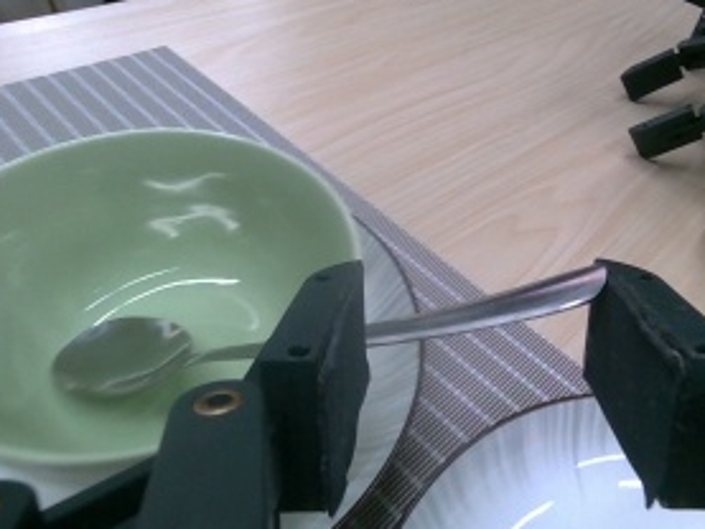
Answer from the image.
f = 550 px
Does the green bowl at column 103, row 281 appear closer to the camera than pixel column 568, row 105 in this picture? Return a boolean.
True
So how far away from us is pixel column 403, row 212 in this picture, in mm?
The depth is 293 mm.
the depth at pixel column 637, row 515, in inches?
It's about 6.7 in away.
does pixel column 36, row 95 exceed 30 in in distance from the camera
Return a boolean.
False
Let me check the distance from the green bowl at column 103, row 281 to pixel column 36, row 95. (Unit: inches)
It's about 7.6 in.
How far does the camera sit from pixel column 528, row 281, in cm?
Roughly 26.3 cm.
